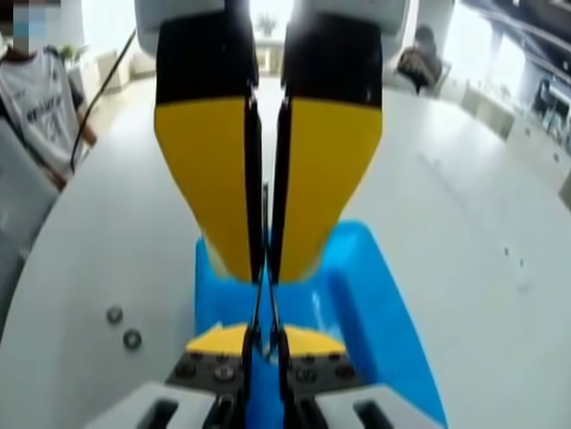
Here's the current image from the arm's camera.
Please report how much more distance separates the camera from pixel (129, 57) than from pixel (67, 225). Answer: Approximately 2.814 m.
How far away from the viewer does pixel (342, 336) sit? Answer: Approximately 0.167 m.
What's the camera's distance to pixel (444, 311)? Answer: Approximately 0.186 m.
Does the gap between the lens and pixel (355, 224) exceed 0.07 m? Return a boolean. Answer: True
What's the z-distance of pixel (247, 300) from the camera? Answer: Approximately 0.182 m.
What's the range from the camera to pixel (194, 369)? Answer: Approximately 0.065 m.
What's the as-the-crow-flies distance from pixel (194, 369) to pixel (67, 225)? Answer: Approximately 0.269 m.
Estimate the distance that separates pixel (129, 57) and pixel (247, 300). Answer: Approximately 4.665 m.
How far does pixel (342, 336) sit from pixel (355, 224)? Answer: Approximately 0.084 m.
